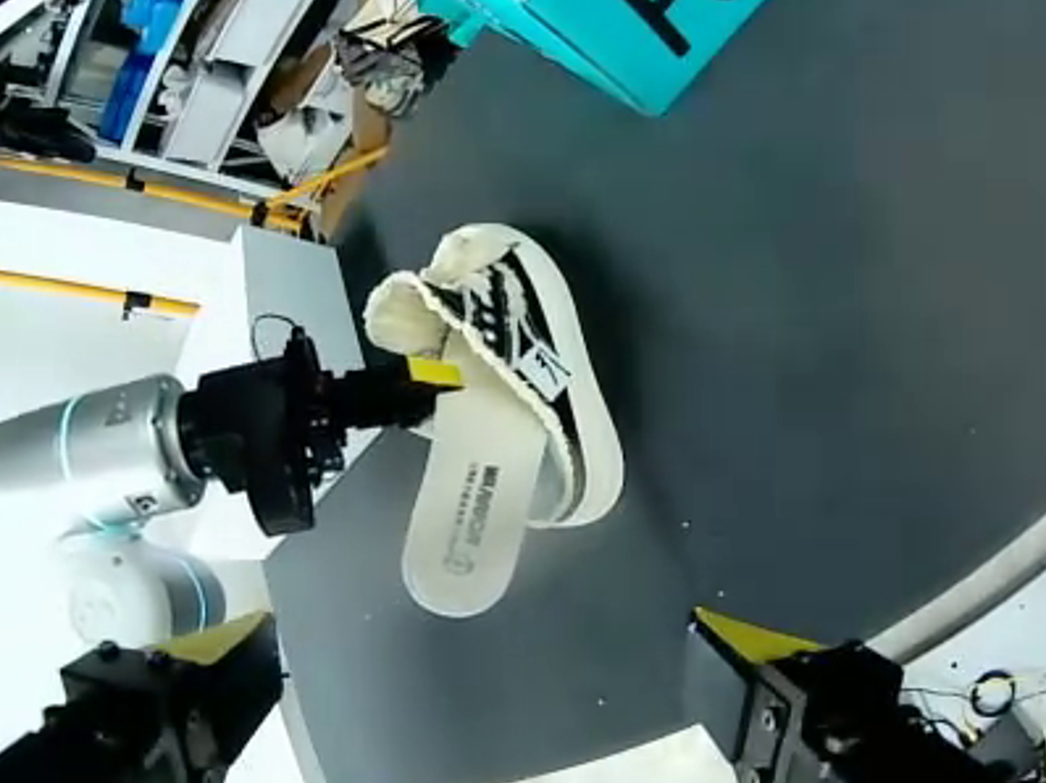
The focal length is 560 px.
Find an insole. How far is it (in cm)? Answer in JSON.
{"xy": [471, 511], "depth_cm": 33.0}
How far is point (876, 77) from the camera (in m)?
0.234
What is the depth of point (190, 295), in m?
1.976
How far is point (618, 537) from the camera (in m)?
0.363
